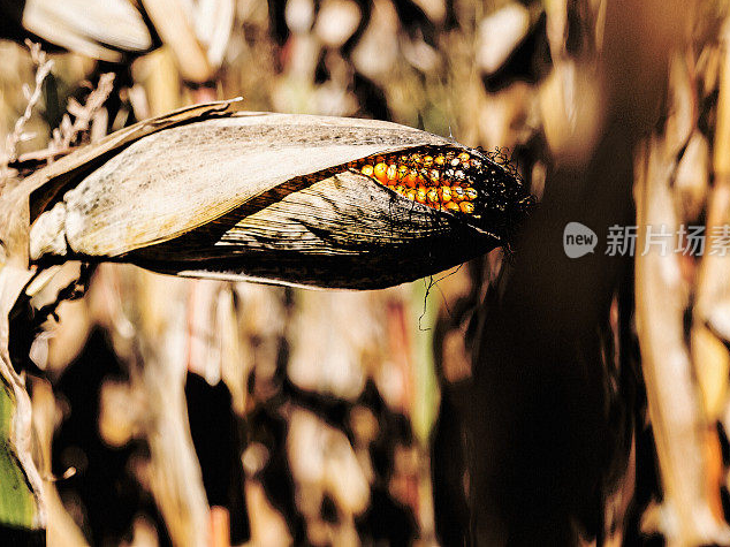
In the real world, the longest dimension of the papery husk at (x=240, y=204) is about 9 inches.
The papery husk at (x=240, y=204) lies at roughly 10 inches from the camera.
